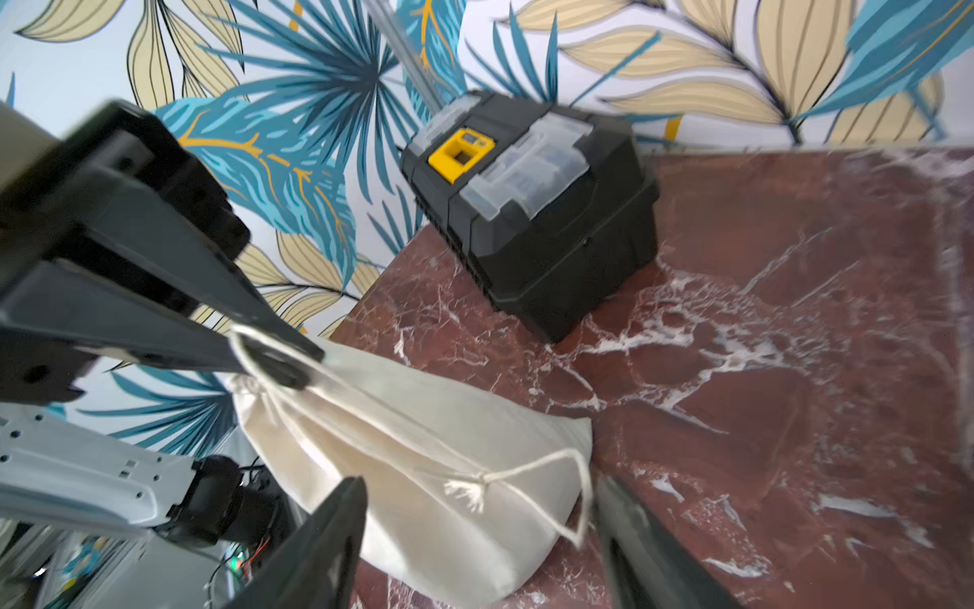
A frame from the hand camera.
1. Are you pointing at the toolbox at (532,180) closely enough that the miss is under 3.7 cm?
no
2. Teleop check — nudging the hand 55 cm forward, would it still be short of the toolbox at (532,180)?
no
